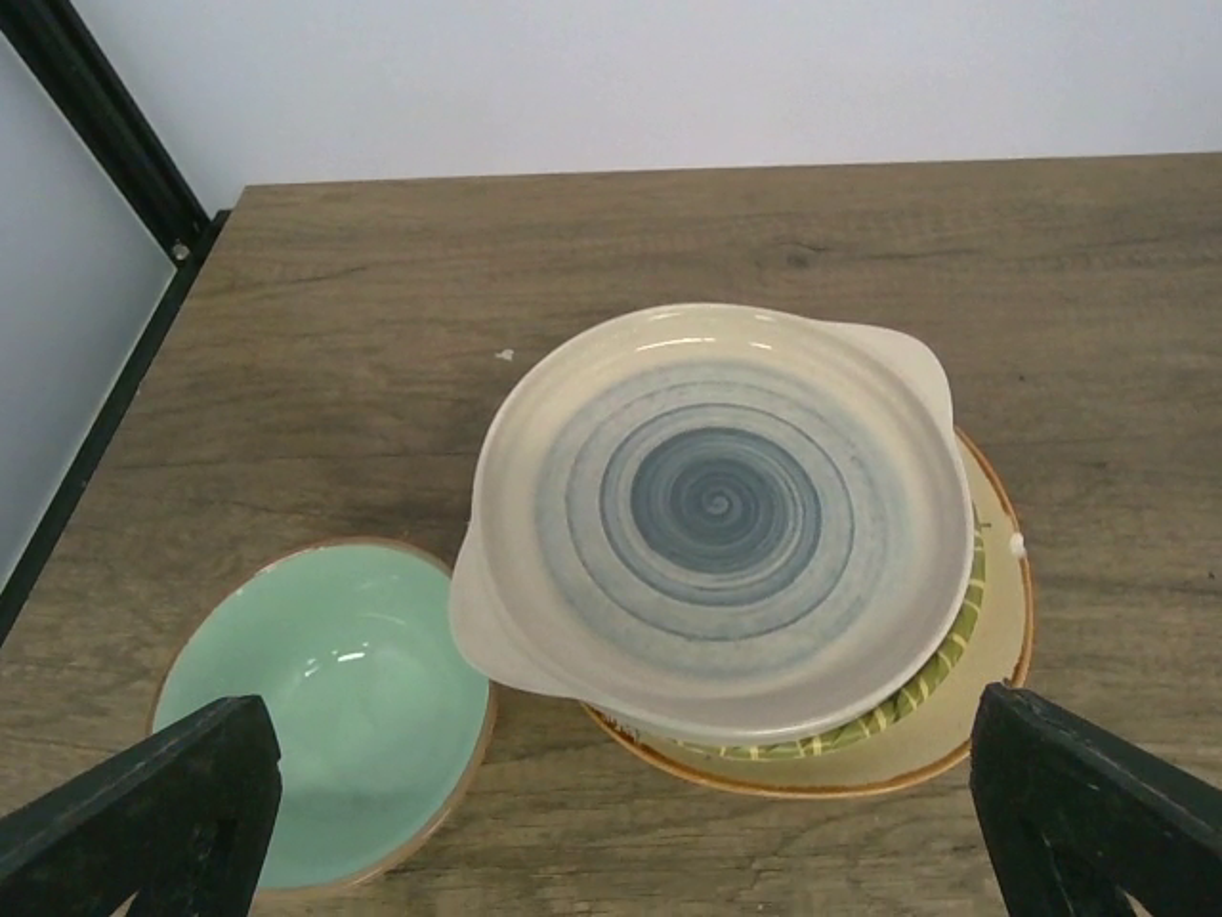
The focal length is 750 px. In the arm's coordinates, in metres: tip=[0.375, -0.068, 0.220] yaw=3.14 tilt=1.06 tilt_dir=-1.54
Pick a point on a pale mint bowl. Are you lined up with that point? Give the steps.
Pale mint bowl: pixel (337, 631)
Where the gripper would land if lowered straight down: (667, 903)
Offset right in the picture: about -0.123 m
Offset up in the picture: about 0.090 m
Picture right, in the arm's axes = (cos(yaw), sin(yaw)) = (cos(3.14), sin(3.14)) = (-1.000, 0.002)
Picture up, in the arm's axes = (-sin(yaw), cos(yaw)) = (-0.002, -1.000)
Move = offset right * picture right + offset up * picture up = -0.123 * (-1.000, 0.002) + 0.090 * (-0.002, -1.000) = (0.123, -0.090) m
Goal = tip + move = (0.375, -0.068) + (0.123, -0.090) = (0.498, -0.158) m
Length of the move = sqrt(0.123^2 + (-0.090)^2) = 0.152 m
Lined up (within 0.02 m)? 0.152 >= 0.02, so no
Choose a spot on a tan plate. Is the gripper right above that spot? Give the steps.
Tan plate: pixel (927, 744)
Where the gripper would land if lowered straight down: (667, 903)
Offset right in the picture: about 0.093 m
Offset up in the picture: about 0.043 m
Picture right, in the arm's axes = (cos(yaw), sin(yaw)) = (cos(3.14), sin(3.14)) = (-1.000, 0.002)
Picture up, in the arm's axes = (-sin(yaw), cos(yaw)) = (-0.002, -1.000)
Move = offset right * picture right + offset up * picture up = 0.093 * (-1.000, 0.002) + 0.043 * (-0.002, -1.000) = (-0.093, -0.043) m
Goal = tip + move = (0.375, -0.068) + (-0.093, -0.043) = (0.282, -0.111) m
Length of the move = sqrt((-0.093)^2 + (-0.043)^2) = 0.102 m
Lined up (within 0.02 m)? 0.102 >= 0.02, so no
